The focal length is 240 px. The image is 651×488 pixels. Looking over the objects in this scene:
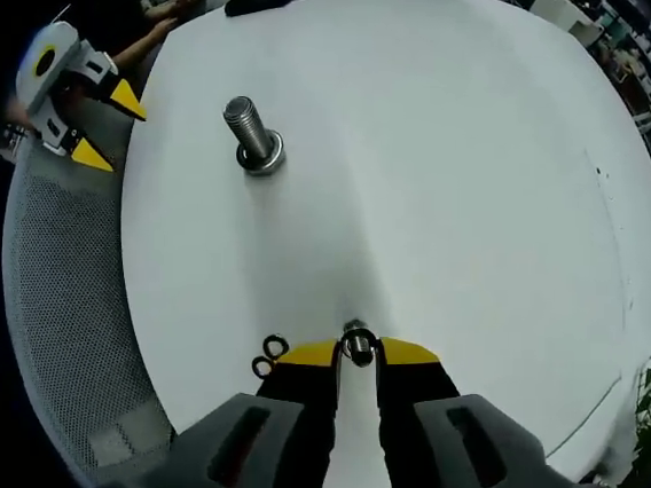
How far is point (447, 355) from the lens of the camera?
5.82 inches

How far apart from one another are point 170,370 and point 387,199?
9.25 inches

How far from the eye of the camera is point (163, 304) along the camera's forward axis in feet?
0.56

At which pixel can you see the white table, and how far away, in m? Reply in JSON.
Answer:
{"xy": [459, 156], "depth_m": 0.170}

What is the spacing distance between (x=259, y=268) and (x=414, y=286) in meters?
0.11

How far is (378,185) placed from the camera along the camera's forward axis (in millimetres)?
171

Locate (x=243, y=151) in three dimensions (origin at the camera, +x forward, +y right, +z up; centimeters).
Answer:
(16.3, -6.2, 6.7)

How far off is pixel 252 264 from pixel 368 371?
0.367ft

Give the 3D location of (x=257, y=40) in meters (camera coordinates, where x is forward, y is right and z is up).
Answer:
(0.212, -0.093, 0.249)

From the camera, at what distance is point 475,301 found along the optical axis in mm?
152

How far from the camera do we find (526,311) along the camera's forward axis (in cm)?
14.6

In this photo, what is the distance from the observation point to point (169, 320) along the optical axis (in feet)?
0.55

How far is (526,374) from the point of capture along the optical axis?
136mm

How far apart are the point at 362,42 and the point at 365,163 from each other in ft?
0.54

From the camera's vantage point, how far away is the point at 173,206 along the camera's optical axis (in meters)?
0.18

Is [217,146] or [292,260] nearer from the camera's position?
[292,260]
